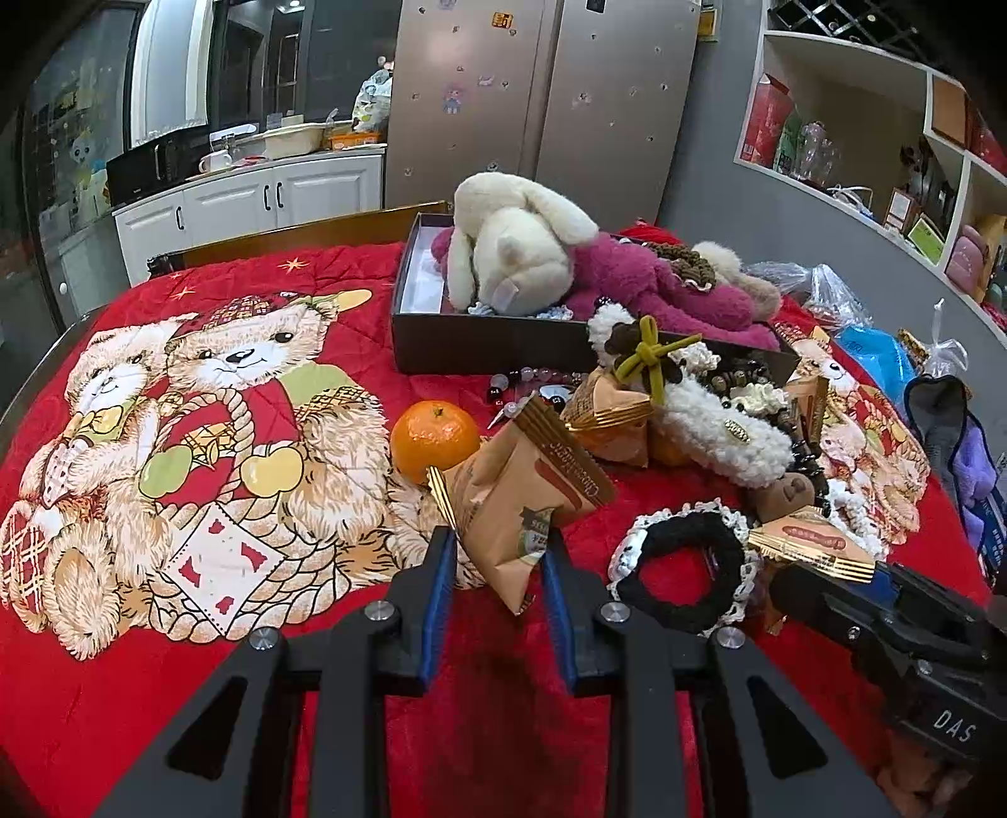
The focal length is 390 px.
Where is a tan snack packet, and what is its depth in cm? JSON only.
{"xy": [523, 498], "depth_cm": 10.2}
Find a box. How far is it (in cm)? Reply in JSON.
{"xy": [504, 343], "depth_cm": 21.3}
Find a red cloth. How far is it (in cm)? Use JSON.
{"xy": [353, 271], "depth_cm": 31.6}
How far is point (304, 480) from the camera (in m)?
0.160
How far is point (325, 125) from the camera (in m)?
1.131
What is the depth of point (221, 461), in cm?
15.7
